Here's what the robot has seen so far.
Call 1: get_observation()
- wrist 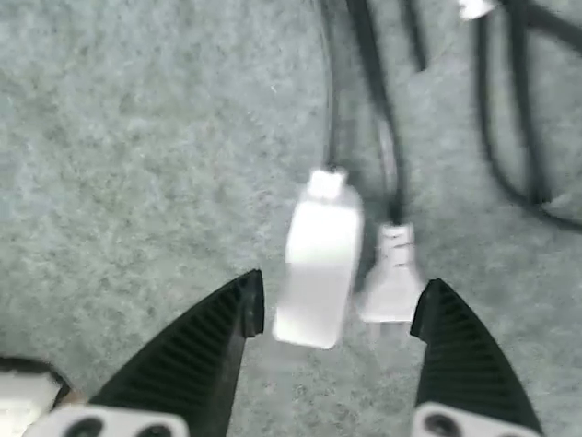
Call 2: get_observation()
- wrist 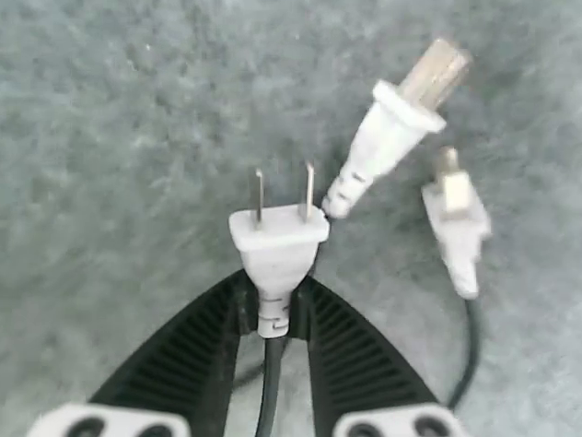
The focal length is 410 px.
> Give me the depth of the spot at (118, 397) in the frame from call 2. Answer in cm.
8.0 cm.
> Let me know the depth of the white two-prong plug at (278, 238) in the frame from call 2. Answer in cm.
10.9 cm.
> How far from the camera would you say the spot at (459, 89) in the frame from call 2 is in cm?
12.2 cm.
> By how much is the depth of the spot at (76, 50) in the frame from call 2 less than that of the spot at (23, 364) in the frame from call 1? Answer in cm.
8.8 cm.
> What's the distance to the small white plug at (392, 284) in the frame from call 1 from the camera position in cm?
15.3 cm.
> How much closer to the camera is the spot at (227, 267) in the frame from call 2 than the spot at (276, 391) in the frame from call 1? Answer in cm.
5.4 cm.
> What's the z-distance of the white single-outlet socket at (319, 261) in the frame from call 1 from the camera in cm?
13.0 cm.
